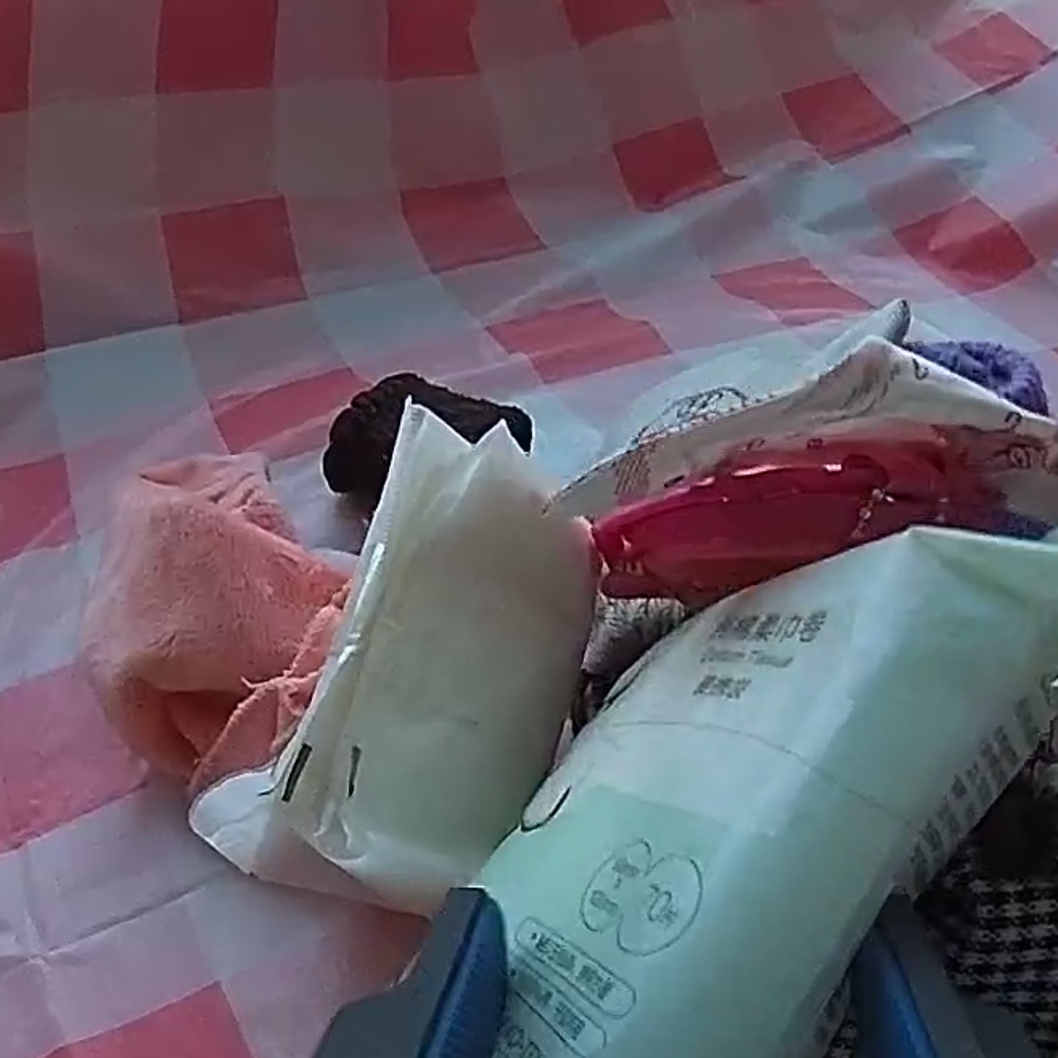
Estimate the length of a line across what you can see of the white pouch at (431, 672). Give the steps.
Actual span: about 8.1 cm
Opposite edges: (317, 886), (538, 474)
Span in pixels = sqrt((538 - 317)^2 + (886 - 474)^2) = 468 px
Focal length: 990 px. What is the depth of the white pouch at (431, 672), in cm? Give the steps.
Depth = focal length * actual span / span in pixels = 990 * 8.1 / 468 = 17.1 cm
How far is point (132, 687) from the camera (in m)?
0.188
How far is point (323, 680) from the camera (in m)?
0.158
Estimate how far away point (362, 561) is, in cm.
16.9
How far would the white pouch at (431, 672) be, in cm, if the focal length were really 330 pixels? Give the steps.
Depth = focal length * actual span / span in pixels = 330 * 8.1 / 468 = 5.7 cm
